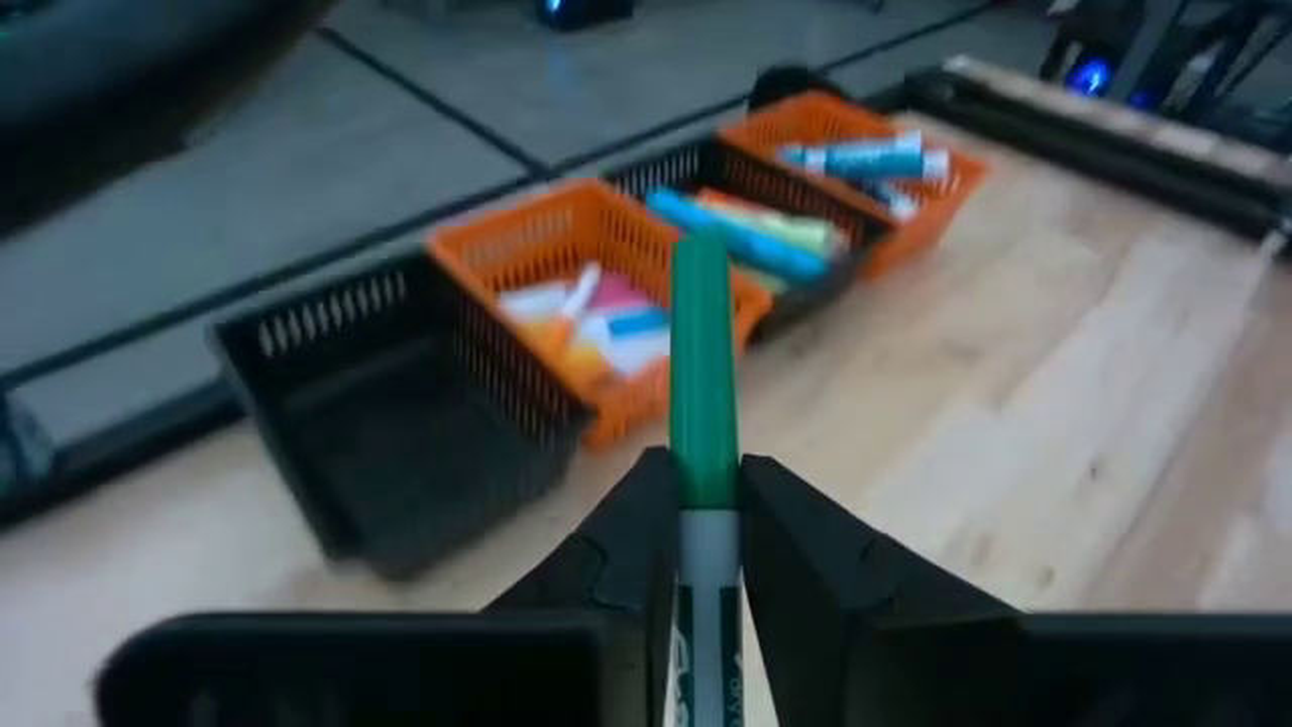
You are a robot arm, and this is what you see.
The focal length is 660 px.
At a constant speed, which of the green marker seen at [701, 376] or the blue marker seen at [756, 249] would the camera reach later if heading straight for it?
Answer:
the blue marker
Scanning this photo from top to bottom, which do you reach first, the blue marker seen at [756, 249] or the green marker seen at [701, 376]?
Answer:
the blue marker
